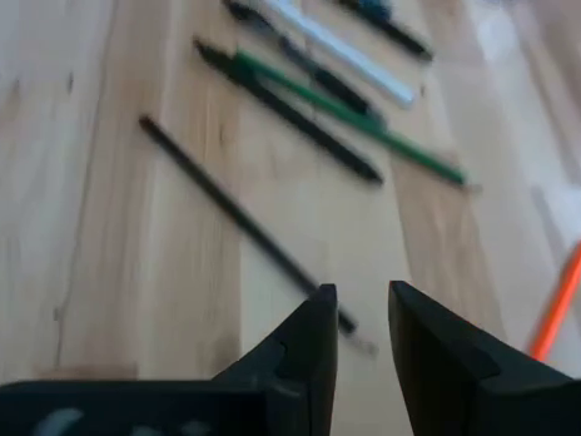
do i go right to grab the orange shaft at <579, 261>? Yes.
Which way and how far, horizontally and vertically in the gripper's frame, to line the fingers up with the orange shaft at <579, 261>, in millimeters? It's 138 mm right and 42 mm down in the gripper's frame.
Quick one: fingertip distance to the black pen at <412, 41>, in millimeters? That's about 239 mm.
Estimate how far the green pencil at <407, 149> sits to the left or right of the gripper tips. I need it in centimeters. I'd say 4.1 cm right.
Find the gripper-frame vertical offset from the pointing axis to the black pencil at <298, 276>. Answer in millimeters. It's 35 mm down.
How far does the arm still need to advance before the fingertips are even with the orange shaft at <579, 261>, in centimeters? 11.8 cm ahead.
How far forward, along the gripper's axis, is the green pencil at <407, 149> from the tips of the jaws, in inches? 6.0 in forward.
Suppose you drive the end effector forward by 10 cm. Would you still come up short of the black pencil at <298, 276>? No.
